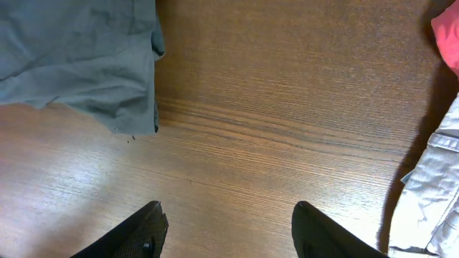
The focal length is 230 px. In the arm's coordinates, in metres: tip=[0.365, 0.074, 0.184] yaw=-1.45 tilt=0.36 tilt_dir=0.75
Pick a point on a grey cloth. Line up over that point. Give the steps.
Grey cloth: at (82, 46)
Going straight down, the gripper lands at: (262, 135)
Offset right in the picture ≈ -0.213 m
Offset up in the picture ≈ 0.105 m
Picture right, in the arm's axes = (cos(yaw), sin(yaw)) = (cos(-1.45), sin(-1.45)) = (0.121, -0.993)
Picture up, in the arm's axes = (-sin(yaw), cos(yaw)) = (0.993, 0.121)
Move = offset right × picture right + offset up × picture up = -0.213 × (0.121, -0.993) + 0.105 × (0.993, 0.121) = (0.078, 0.224) m
Target = tip + move = (0.365, 0.074) + (0.078, 0.224) = (0.443, 0.298) m
Length of the move = √(0.078² + 0.224²) = 0.237 m
Lined up to begin with (within 0.02 m)? 0.237 ≥ 0.02, so no
